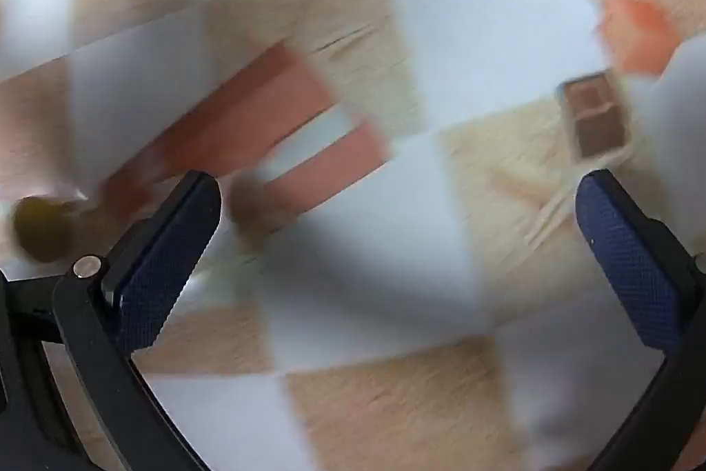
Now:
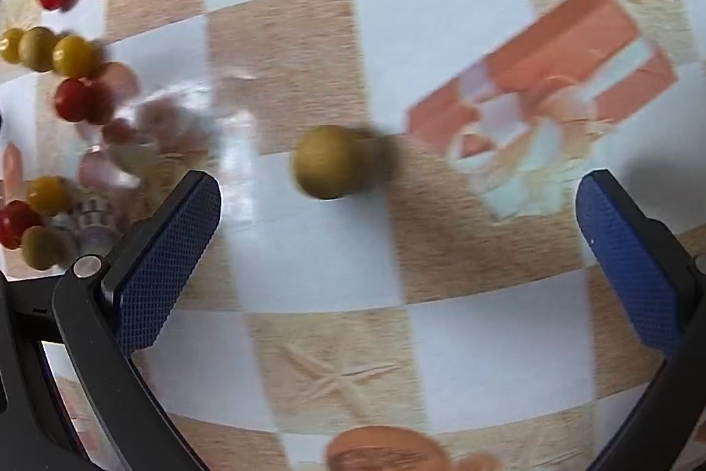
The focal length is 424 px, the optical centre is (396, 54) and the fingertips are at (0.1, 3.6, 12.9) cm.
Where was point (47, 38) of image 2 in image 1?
out of view
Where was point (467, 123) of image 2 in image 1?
[142, 205]
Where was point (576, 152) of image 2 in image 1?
[248, 246]
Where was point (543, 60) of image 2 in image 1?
[215, 138]
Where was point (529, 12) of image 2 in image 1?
[208, 82]
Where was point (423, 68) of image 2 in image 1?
[116, 144]
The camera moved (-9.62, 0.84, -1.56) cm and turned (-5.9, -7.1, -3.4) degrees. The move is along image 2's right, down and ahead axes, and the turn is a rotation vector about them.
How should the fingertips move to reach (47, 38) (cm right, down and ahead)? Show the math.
In image 1: out of view, so can't triangulate
Estimated depth ≈ 16.9 cm
Right of the camera ≈ -18.6 cm
Down from the camera ≈ -0.9 cm
Offset = (right, down, depth) - fingertips = (-18.6, -0.9, 16.9) - (0.1, 3.6, 12.9) = (-18.7, -4.5, 4.0) cm
Between the fingers? no
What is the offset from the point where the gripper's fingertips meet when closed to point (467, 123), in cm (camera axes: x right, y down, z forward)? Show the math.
In image 1: (142, 205)
Lens distortion: too large to triangulate
Estimated depth ≈ 14.6 cm
Right of the camera = (x - centre x) · depth / focal length = (467 - 396) · 14.6 / 424 = 2.4 cm
Down from the camera = (y - centre y) · depth / focal length = (123 - 54) · 14.6 / 424 = 2.4 cm
Offset = (right, down, depth) - fingertips = (2.4, 2.4, 14.6) - (0.1, 3.6, 12.9) = (2.3, -1.2, 1.7) cm
Between the fingers? no
